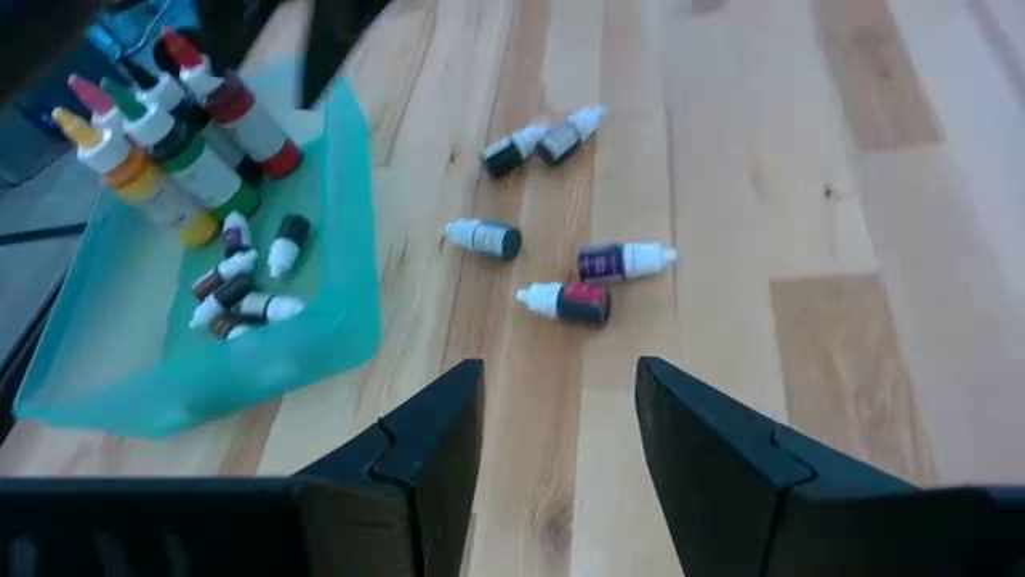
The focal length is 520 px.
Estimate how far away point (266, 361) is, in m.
0.265
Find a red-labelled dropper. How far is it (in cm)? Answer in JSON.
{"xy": [226, 96], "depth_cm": 36.4}
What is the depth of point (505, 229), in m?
0.290
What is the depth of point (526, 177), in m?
0.335
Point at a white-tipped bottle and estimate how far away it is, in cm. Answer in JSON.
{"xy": [567, 135], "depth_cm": 32.1}
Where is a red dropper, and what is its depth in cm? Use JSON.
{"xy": [87, 90], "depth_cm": 34.6}
